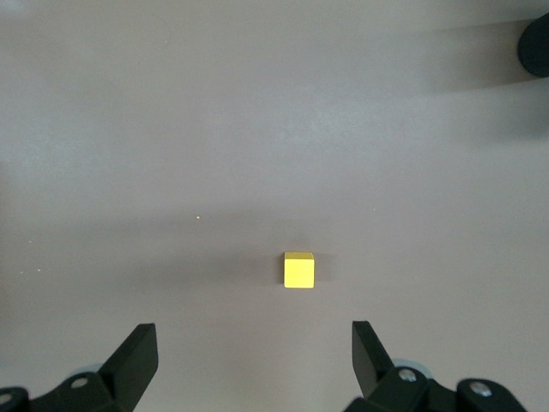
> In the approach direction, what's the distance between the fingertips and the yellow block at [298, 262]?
36.9 cm
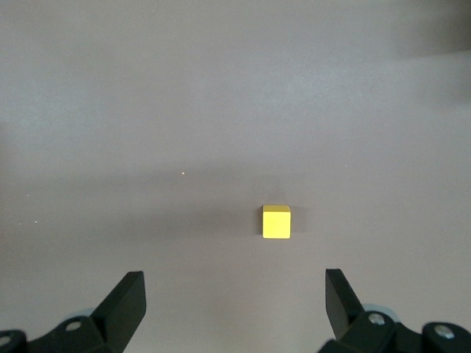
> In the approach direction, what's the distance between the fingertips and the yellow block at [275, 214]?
36.9 cm
